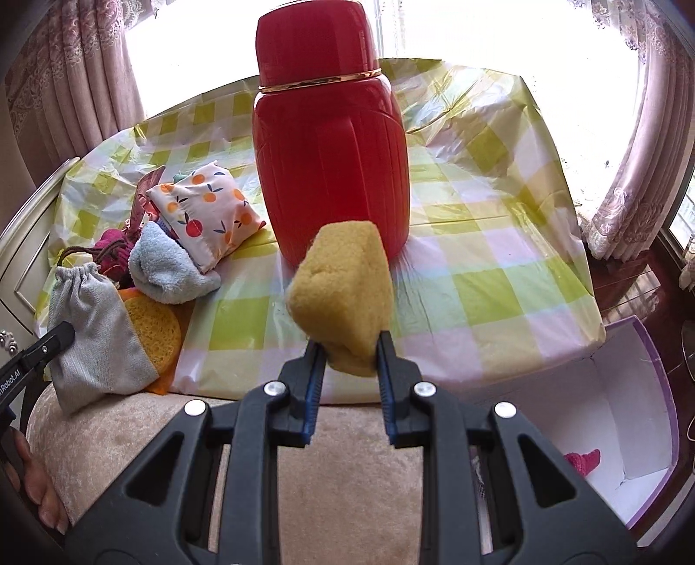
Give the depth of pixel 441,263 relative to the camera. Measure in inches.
9.6
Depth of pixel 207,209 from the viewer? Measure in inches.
9.5
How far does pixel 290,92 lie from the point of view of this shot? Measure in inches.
5.5
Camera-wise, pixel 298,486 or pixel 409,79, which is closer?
pixel 298,486
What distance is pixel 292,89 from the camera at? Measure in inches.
5.5
